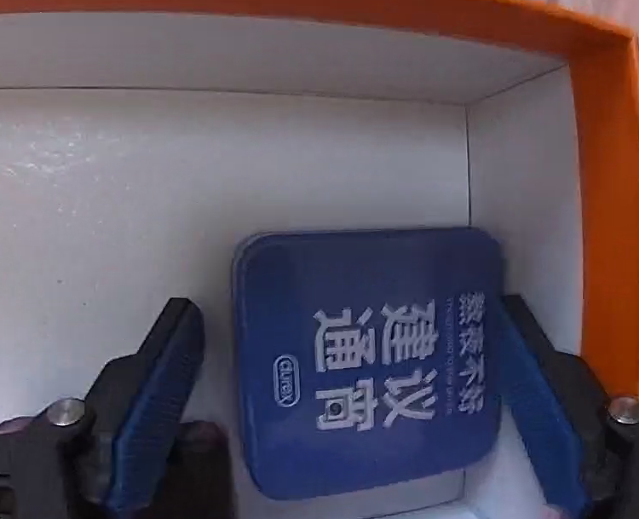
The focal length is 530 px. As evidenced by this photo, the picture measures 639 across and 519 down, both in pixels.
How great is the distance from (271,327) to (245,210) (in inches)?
1.22

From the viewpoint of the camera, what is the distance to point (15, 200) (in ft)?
0.375

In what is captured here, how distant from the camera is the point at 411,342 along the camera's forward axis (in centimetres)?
11.9

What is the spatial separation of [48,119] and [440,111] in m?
0.102

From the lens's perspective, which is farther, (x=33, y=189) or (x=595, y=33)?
(x=33, y=189)

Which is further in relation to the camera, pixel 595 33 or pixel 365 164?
pixel 365 164

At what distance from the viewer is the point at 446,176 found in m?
0.137

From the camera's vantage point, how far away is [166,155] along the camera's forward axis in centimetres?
12.1

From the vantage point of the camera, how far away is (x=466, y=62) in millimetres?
104

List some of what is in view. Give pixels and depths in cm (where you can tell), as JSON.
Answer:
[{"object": "orange box", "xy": [608, 204]}, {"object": "blue tin", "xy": [370, 358], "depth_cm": 11.7}]

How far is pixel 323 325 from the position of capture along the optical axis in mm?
114

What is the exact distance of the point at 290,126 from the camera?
0.416 feet

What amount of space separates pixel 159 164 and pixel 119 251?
0.076ft

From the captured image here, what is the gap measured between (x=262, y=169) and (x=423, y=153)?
0.140 ft

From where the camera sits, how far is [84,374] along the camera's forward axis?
121 mm

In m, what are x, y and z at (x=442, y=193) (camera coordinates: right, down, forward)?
(0.033, -0.017, 0.137)

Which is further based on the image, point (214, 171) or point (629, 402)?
point (214, 171)

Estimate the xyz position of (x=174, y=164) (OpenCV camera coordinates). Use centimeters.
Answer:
(-3.5, -2.2, 12.2)
